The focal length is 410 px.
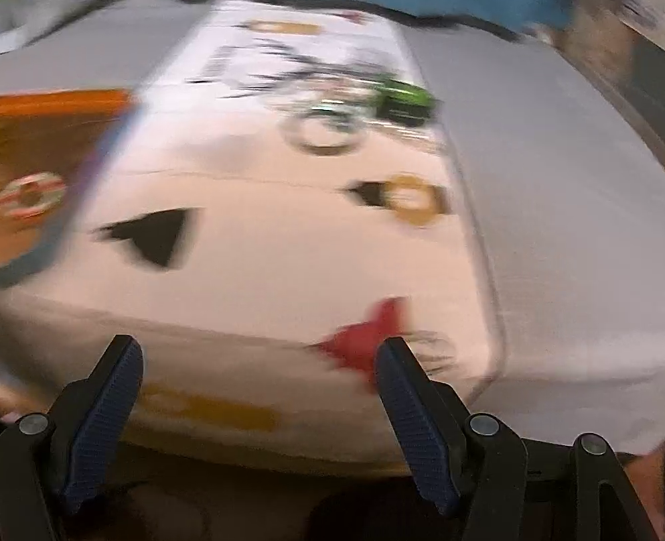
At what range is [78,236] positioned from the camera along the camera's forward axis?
9.70 inches

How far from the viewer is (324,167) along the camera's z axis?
323 millimetres

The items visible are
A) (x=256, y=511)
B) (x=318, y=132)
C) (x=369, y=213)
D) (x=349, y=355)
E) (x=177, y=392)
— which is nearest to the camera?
(x=349, y=355)

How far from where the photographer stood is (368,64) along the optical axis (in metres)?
0.474

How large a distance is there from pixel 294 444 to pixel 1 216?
303mm

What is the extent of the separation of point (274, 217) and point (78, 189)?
0.494 ft

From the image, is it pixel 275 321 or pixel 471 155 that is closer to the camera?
pixel 275 321

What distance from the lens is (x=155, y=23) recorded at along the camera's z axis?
54.0 centimetres

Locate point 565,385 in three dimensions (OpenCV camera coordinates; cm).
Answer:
(16.4, 8.1, 24.6)

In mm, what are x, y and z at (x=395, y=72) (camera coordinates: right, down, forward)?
(86, -240, 466)

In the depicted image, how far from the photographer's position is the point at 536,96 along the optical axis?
48.3cm

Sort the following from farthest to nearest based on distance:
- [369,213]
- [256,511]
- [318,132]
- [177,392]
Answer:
[256,511], [318,132], [369,213], [177,392]

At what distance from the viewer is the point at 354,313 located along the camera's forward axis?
239mm

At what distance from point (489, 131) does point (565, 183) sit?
0.322 feet

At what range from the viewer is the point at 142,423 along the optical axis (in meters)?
0.324

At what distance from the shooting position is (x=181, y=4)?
24.25 inches

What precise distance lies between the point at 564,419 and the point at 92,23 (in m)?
0.876

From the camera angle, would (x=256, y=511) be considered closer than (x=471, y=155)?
No

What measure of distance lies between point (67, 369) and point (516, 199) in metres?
0.388

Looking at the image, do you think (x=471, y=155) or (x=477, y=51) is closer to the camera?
(x=471, y=155)

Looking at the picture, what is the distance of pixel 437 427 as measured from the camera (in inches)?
3.21

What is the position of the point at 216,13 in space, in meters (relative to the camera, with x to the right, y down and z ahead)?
(-0.182, -0.435, 0.580)

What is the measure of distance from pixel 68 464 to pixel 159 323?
0.543 feet
